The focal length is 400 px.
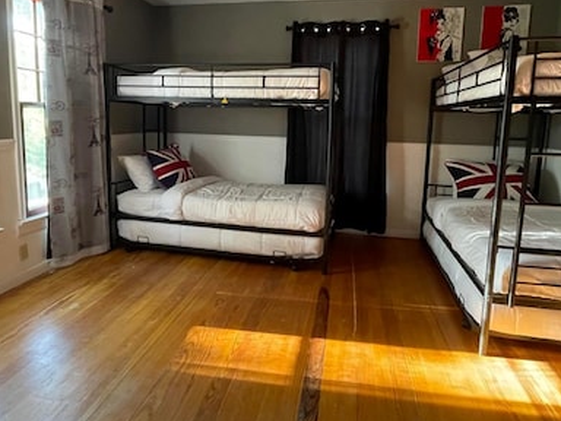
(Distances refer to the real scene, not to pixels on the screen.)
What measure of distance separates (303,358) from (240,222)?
1371 mm

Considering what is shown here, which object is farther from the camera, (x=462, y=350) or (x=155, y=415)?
(x=462, y=350)

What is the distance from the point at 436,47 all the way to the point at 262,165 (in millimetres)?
2110

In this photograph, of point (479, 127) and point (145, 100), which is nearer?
point (145, 100)

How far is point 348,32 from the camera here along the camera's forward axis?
149 inches

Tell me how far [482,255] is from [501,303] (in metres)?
0.26

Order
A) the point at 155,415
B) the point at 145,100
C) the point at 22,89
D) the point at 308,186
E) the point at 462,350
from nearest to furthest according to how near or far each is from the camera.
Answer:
the point at 155,415 → the point at 462,350 → the point at 22,89 → the point at 145,100 → the point at 308,186

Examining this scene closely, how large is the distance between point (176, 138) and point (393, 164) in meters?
2.37

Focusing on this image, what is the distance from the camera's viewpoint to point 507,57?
6.27 feet

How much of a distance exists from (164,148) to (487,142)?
3265 mm

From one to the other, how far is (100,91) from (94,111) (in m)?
0.19

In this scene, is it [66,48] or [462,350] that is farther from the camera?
[66,48]

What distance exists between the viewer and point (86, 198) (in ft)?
10.6

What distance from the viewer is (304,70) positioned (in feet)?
9.85

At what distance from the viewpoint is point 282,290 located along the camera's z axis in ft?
9.48

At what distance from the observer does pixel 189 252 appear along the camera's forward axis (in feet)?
11.5

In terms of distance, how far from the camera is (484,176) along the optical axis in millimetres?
3528

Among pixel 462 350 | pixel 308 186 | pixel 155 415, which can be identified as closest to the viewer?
pixel 155 415

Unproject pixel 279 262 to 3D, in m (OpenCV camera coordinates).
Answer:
(-0.01, 0.40, 3.30)

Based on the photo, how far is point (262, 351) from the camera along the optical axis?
2.16m

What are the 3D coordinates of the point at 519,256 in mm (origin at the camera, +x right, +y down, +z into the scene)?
(1218, 222, 2090)

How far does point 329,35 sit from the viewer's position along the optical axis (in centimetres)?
383

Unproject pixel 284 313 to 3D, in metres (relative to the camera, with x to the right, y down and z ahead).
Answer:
(0.02, 0.62, 2.56)
